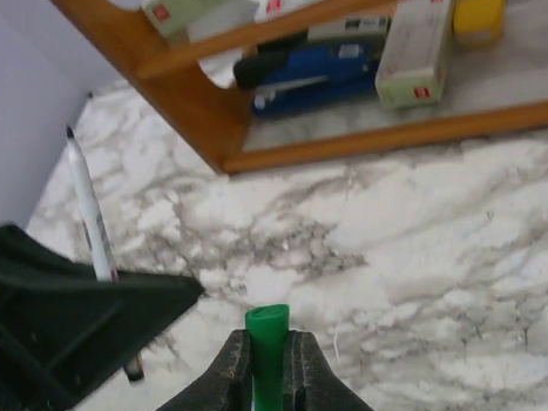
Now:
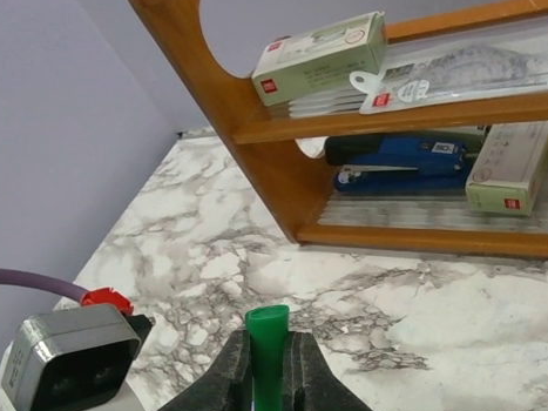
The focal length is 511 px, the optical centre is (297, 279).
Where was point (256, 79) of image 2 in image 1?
[147, 8]
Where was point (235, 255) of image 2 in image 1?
[167, 200]
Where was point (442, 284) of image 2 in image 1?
[370, 184]
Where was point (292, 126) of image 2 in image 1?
[193, 49]
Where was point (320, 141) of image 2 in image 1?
[229, 68]
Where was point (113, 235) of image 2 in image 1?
[41, 208]
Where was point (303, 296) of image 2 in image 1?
[240, 224]
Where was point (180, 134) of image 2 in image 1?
[90, 95]
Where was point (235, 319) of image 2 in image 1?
[178, 261]
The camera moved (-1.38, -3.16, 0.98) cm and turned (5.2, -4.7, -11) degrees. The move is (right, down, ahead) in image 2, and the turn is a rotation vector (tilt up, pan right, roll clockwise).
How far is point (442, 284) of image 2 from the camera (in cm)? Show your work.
Same point in image 1: (370, 184)
Lens distortion: small
With the camera's turn undone = (370, 184) rotated by (-5.2, 4.7, 11) degrees = (425, 250)
Disparity in y = 250 - 284 = -34 px
Pixels from centre = 250 - 279 = -29 px
Depth = (focal length · move down - pixels from centre · move ahead) / disparity = (511 · (-3.16) - (-29) · 0.98) / (-34) = (-1614.76 - (-28.42)) / (-34) = -1586.34 / (-34) = 46.7 cm
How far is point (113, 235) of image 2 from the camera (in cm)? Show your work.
Same point in image 1: (41, 208)
Lens distortion: small
With the camera's turn undone = (41, 208) rotated by (-5.2, 4.7, 11) degrees = (107, 215)
Disparity in y = 215 - 235 = -20 px
Pixels from centre = 215 - 279 = -64 px
Depth = (focal length · move down - pixels from centre · move ahead) / disparity = (511 · (-3.16) - (-64) · 0.98) / (-20) = (-1614.76 - (-62.72)) / (-20) = -1552.04 / (-20) = 77.6 cm
